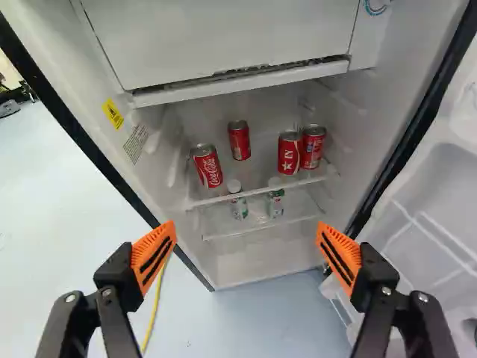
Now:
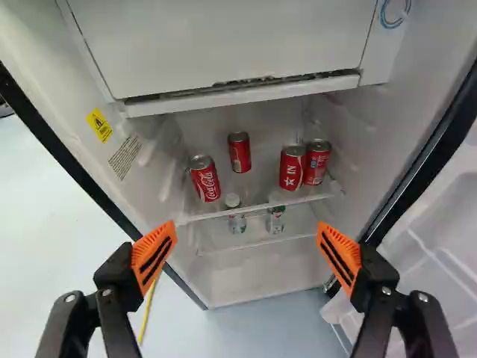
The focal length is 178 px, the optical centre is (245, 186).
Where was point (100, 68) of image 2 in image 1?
[111, 62]
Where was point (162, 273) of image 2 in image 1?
[171, 257]
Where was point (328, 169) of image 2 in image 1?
[324, 153]
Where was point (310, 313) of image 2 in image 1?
[310, 291]
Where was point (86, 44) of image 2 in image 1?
[98, 40]
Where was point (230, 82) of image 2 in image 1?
[228, 71]
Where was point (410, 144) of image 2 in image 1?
[396, 123]
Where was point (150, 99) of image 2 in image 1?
[156, 90]
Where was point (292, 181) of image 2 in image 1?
[290, 165]
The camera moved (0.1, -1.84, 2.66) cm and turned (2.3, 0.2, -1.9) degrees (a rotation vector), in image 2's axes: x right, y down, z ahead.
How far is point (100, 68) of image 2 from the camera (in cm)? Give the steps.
In image 1: (111, 62)
Lens distortion: small
With the camera's turn undone = (111, 62) rotated by (-2.3, -0.2, 1.9) degrees = (118, 68)
Parallax in x = 118 - 100 = 18 px
Pixels from centre = 118 - 245 = -127 px
Depth = (focal length * move right - pixels from centre * move ahead) / parallax = (178 * 0.1 - (-127) * 2.66) / 18 = (17.8 - (-337.82)) / 18 = 355.62 / 18 = 19.8 cm
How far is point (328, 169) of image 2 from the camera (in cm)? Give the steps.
In image 1: (324, 153)
Lens distortion: small
With the camera's turn undone = (324, 153) rotated by (-2.3, -0.2, 1.9) degrees = (324, 163)
Parallax in y = 163 - 169 = -6 px, too small to triangulate
Estimated depth: about 46.6 cm
